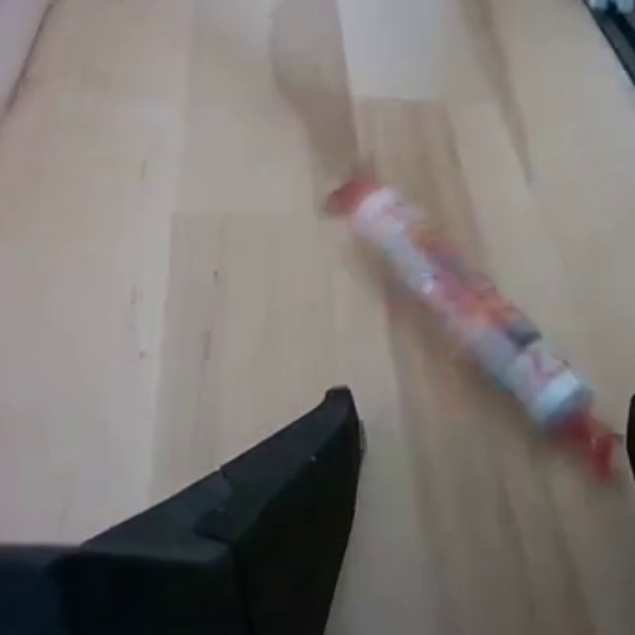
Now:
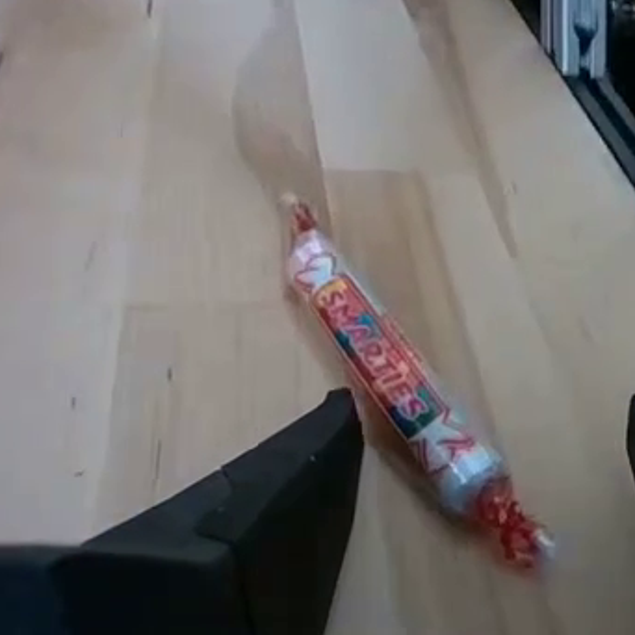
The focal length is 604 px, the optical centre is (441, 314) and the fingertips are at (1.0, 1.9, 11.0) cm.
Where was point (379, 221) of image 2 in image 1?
[404, 149]
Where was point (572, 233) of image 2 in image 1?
[596, 172]
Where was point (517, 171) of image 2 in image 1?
[539, 105]
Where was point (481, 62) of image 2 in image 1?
out of view
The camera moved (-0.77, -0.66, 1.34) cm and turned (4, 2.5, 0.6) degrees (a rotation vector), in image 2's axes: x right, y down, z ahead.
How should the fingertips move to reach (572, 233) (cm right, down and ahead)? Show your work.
In image 1: (596, 172)
Lens distortion: small
Corrected for the turn = (596, 172) rotated by (-4, -2.5, -0.6) degrees = (565, 216)
Disparity in y = 216 - 233 = -17 px
Pixels from centre = 216 - 314 = -98 px
Depth = (focal length × move down - pixels from centre × move ahead) / disparity = (604 × (-0.66) - (-98) × 1.34) / (-17) = (-398.64 - (-131.32)) / (-17) = -267.32 / (-17) = 15.7 cm
Right of the camera = (x - centre x) × depth / focal length = (572 - 441) × 15.7 / 604 = 3.4 cm
Down from the camera = (y - centre y) × depth / focal length = (233 - 314) × 15.7 / 604 = -2.1 cm
From the fingertips = (right, down, depth) - fingertips = (3.4, -2.1, 15.7) - (1.0, 1.9, 11.0) = (2.4, -4.0, 4.7) cm
Between the fingers? no
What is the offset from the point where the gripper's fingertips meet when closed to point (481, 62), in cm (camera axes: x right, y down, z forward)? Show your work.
In image 1: out of view, so can't triangulate
Estimated depth ≈ 21.0 cm
Right of the camera = (x - centre x) × depth / focal length = (481 - 441) × 21.0 / 604 = 1.4 cm
Down from the camera = (y - centre y) × depth / focal length = (62 - 314) × 21.0 / 604 = -8.8 cm
From the fingertips = (right, down, depth) - fingertips = (1.4, -8.8, 21.0) - (1.0, 1.9, 11.0) = (0.4, -10.7, 10.0) cm
Between the fingers? no
